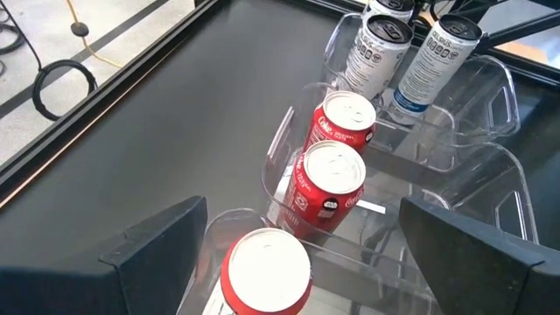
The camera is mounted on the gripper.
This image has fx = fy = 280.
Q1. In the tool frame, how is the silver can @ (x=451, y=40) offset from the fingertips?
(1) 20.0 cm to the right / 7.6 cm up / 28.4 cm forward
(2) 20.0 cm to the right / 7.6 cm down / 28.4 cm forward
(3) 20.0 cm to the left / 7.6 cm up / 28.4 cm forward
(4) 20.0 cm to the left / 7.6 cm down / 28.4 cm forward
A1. 1

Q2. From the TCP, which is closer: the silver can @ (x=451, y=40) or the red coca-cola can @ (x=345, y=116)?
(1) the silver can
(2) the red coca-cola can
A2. 2

